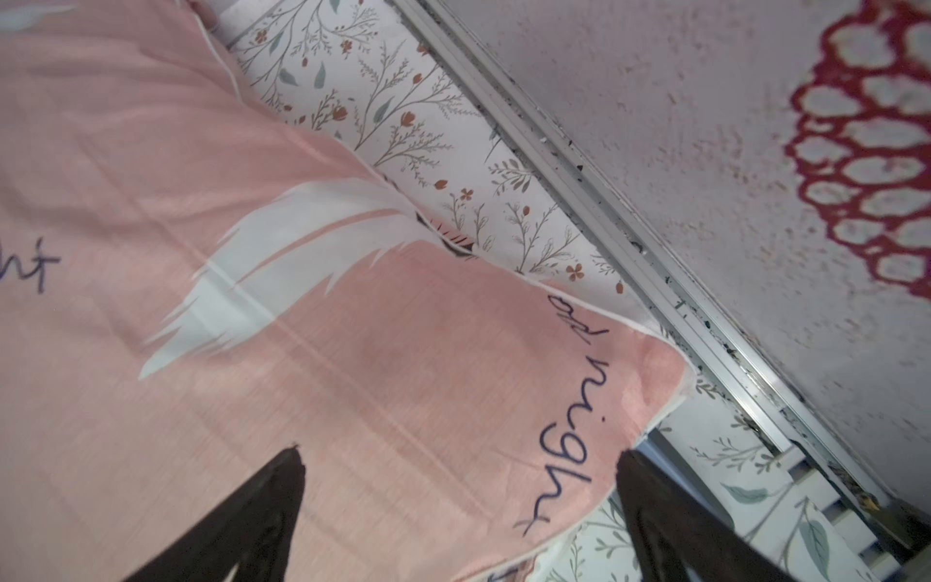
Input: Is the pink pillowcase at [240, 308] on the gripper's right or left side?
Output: Easy: left.
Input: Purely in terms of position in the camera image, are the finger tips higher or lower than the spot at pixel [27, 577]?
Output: The finger tips are higher in the camera image.
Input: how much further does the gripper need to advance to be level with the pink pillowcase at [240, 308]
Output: 6.6 cm in the pointing direction.
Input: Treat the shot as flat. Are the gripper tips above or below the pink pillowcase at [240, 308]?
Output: In the shot, the gripper tips are below the pink pillowcase at [240, 308].
